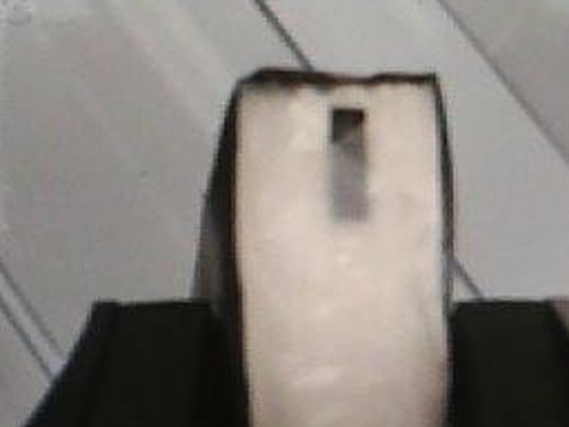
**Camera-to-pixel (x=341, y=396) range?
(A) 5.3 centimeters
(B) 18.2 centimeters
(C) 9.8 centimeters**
C

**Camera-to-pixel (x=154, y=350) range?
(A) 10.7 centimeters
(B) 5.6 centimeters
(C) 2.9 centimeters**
A

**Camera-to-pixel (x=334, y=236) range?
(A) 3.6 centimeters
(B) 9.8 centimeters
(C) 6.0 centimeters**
B

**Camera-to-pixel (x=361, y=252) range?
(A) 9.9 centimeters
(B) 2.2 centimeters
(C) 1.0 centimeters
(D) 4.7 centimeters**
A

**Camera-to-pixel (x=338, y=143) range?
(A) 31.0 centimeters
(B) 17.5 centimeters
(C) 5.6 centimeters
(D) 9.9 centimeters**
D

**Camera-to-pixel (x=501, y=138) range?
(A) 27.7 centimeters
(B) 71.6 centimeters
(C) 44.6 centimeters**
A

